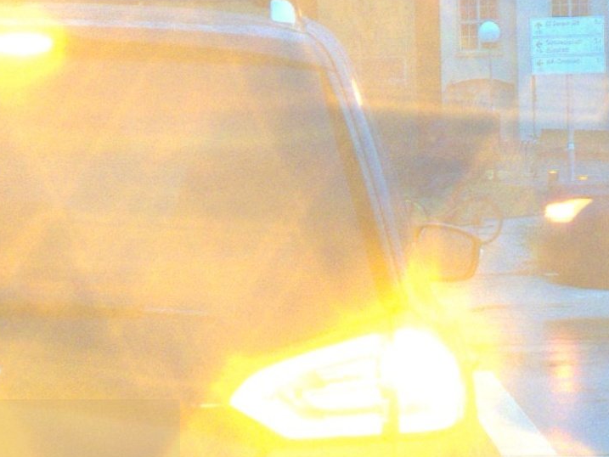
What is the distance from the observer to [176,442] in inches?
187

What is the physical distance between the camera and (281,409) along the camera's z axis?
4830 mm

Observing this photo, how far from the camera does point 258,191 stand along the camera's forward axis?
4.80 m

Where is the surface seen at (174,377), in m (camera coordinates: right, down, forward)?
(-0.21, 0.24, 4.74)

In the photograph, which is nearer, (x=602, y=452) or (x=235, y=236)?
(x=235, y=236)

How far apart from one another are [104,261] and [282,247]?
29 centimetres

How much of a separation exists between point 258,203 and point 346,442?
43cm

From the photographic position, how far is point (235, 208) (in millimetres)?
4792

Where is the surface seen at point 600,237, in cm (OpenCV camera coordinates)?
(129, 4, 1268)

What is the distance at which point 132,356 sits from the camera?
469 centimetres

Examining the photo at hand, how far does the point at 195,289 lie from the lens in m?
4.76

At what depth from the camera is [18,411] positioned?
187 inches

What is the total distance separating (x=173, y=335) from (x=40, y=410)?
0.81ft

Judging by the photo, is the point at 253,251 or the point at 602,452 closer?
the point at 253,251

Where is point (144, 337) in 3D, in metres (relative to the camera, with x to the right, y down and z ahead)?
(-0.26, 0.18, 4.75)

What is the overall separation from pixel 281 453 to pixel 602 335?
8022mm

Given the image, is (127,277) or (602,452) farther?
(602,452)

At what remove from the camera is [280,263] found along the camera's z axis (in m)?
4.78

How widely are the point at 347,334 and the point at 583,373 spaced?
794 centimetres

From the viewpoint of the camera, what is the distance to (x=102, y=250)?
4.77 metres

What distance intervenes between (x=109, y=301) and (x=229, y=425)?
28 cm
